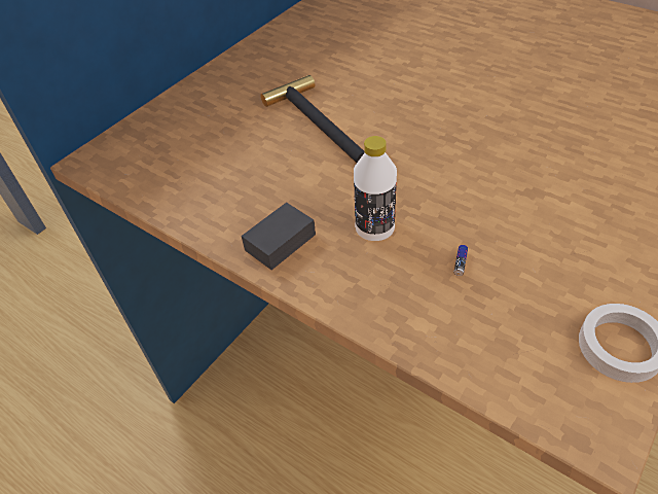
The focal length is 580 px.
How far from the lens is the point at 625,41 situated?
1241 mm

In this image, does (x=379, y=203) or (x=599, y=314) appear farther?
(x=379, y=203)

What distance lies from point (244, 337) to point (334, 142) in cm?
99.7

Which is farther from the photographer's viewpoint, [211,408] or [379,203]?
[211,408]

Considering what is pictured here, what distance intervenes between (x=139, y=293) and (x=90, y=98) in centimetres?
50.9

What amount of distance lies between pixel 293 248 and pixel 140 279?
642mm

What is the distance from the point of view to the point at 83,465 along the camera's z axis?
1628 mm

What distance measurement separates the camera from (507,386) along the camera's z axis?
723 millimetres

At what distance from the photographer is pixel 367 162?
80.6 centimetres

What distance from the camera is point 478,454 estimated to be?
1580 millimetres

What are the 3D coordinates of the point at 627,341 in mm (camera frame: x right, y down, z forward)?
(392, 123, 756)

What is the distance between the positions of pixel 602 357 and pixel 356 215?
1.282 feet

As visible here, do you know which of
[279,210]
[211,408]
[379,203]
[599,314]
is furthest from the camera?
[211,408]

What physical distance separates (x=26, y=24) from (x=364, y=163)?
0.59 m

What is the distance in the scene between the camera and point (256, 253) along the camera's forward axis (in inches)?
34.41

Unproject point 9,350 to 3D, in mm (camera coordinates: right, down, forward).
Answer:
(-1033, 334, 1899)

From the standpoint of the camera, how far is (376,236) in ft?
2.92

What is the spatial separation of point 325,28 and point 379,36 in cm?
13.3

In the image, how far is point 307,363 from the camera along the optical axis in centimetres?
180.0

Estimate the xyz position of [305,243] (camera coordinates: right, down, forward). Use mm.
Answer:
(-36, -6, 904)

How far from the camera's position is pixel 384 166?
80.7cm

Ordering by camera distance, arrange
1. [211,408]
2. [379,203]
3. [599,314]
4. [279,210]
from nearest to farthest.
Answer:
[599,314], [379,203], [279,210], [211,408]
